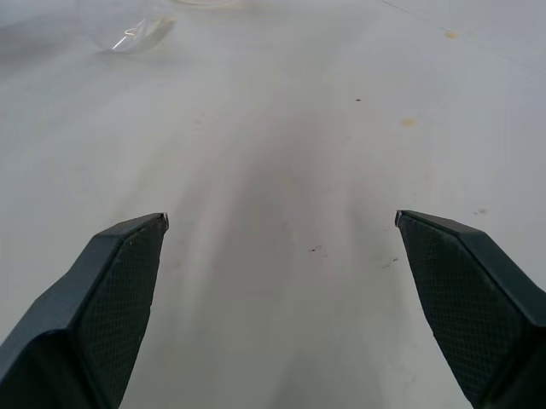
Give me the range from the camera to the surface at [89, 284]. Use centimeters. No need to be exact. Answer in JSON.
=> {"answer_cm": 6}
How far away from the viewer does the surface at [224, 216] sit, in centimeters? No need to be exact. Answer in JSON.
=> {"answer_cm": 18}
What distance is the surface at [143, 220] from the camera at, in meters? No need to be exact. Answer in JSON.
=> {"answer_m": 0.09}
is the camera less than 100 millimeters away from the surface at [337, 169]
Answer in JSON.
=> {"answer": false}
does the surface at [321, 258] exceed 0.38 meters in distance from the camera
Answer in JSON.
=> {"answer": false}
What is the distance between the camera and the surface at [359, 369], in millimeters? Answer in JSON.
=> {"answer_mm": 121}
